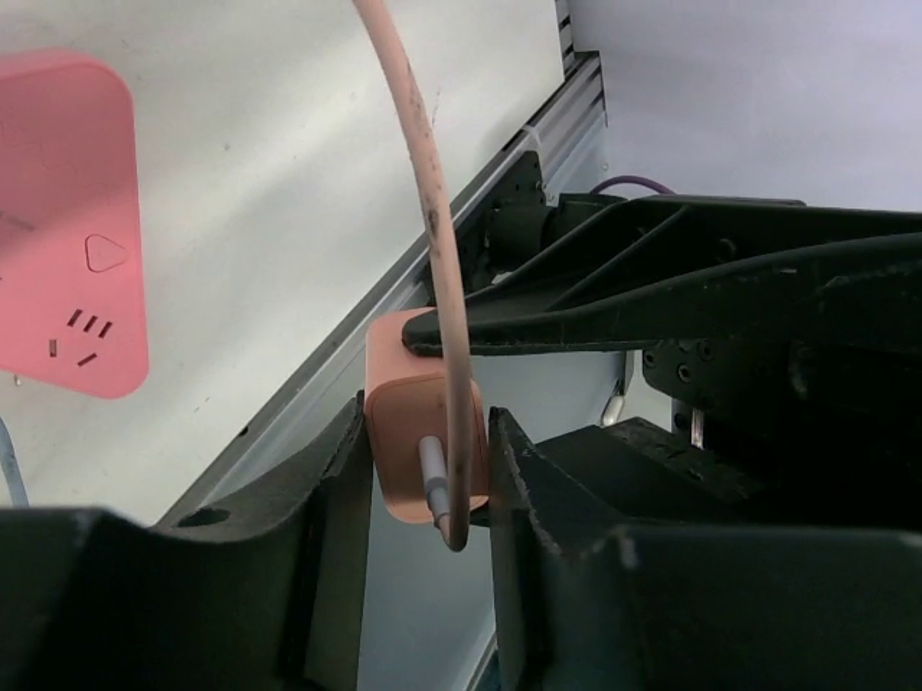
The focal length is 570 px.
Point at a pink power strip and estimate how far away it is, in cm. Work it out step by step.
Location: (72, 279)
Endpoints: (74, 53), (74, 389)
Apparent span = 389 - 53 = 336 px
Actual span ≈ 12.6 cm
Depth = focal length × actual span / apparent span = 570 × 12.6 / 336 = 21.4 cm
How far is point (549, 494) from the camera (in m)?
0.09
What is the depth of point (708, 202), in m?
0.14
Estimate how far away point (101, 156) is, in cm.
20.5
